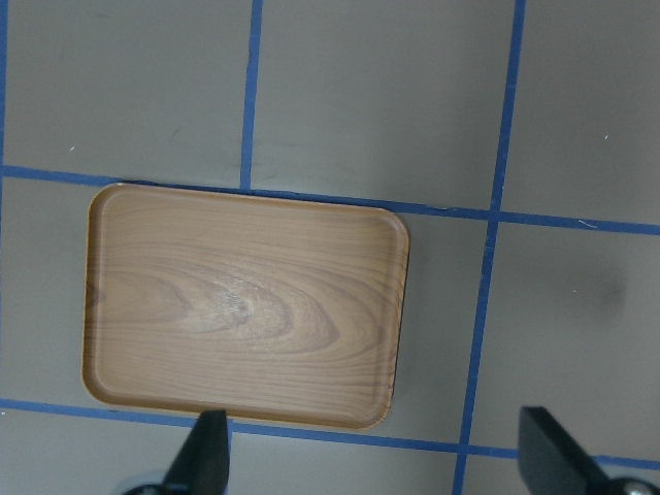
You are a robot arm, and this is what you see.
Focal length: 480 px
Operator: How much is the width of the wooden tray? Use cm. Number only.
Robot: 22.3
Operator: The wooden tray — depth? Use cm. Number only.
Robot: 47.8
